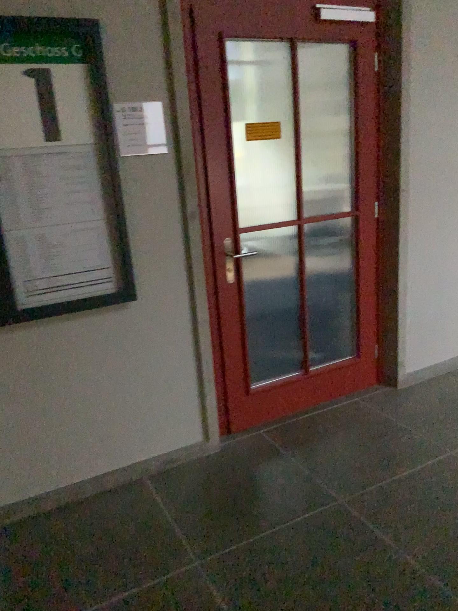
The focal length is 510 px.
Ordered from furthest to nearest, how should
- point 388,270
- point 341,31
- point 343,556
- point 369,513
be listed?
point 388,270
point 341,31
point 369,513
point 343,556

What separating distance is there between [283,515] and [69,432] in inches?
39.9

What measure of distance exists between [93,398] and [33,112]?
1.24 metres

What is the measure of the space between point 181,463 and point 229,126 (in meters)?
1.66

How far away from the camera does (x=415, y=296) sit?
305 cm

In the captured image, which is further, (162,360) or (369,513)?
(162,360)

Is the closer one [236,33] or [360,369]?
[236,33]

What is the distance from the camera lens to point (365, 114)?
110 inches

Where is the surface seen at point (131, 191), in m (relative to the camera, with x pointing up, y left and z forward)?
(0.46, 0.42, 2.17)

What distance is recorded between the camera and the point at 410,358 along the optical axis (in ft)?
10.4

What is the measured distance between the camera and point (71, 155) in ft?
6.74

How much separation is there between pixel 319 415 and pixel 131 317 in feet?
4.16

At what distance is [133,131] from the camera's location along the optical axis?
2117mm

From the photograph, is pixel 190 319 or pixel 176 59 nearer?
pixel 176 59

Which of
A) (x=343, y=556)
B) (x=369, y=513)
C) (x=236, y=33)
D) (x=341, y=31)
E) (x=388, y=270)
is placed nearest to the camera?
(x=343, y=556)

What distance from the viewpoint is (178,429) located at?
256cm

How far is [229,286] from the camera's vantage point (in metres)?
2.58

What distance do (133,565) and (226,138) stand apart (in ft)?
6.12

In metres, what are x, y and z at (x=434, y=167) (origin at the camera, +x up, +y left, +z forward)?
(0.75, -1.17, 2.87)

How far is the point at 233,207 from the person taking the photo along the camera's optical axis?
254cm

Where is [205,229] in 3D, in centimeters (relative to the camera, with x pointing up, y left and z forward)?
(33, 11, 239)

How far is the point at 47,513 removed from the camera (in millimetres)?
2217

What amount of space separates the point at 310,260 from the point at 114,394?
2.11 metres
